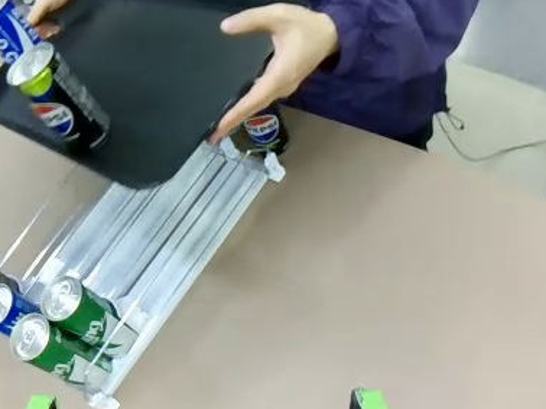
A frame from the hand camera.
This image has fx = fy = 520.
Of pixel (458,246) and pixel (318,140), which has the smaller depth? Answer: pixel (458,246)
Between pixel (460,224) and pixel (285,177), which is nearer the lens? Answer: pixel (460,224)
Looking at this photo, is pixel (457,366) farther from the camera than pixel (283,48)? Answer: yes
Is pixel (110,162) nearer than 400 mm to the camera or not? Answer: no
